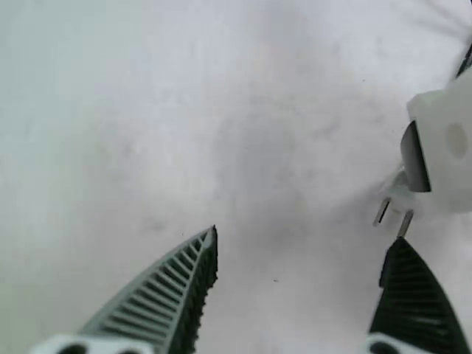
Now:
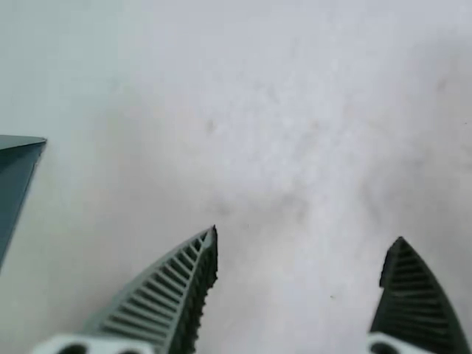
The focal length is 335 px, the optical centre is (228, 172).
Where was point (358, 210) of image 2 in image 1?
[284, 189]
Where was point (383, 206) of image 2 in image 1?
[307, 179]
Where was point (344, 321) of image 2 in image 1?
[294, 299]
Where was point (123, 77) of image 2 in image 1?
[35, 122]
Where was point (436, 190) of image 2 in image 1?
[352, 149]
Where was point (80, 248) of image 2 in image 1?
[31, 300]
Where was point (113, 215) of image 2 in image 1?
[55, 259]
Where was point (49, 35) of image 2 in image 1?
out of view
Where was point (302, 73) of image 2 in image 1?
[203, 71]
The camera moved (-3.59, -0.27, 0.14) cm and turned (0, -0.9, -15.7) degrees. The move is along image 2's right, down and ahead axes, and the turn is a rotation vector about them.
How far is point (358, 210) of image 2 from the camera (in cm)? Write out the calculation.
Match in image 1: (284, 189)
Lens distortion: small
With the camera's turn undone = (284, 189) rotated by (0, 0.9, 15.7) degrees = (283, 204)
Disparity in x = 283 - 358 = -75 px
Pixels from centre = 283 - 228 = 55 px
Depth = (focal length · move right - pixels from centre · move ahead) / disparity = (335 · (-3.59) - 55 · 0.14) / (-75) = (-1202.65 - 7.7) / (-75) = -1210.35 / (-75) = 16.1 cm
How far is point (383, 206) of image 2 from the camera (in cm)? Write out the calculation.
Match in image 1: (307, 179)
Lens distortion: small
With the camera's turn undone = (307, 179) rotated by (0, 0.9, 15.7) degrees = (308, 201)
Disparity in x = 308 - 383 = -75 px
Pixels from centre = 308 - 228 = 80 px
Depth = (focal length · move right - pixels from centre · move ahead) / disparity = (335 · (-3.59) - 80 · 0.14) / (-75) = (-1202.65 - 11.2) / (-75) = -1213.85 / (-75) = 16.2 cm
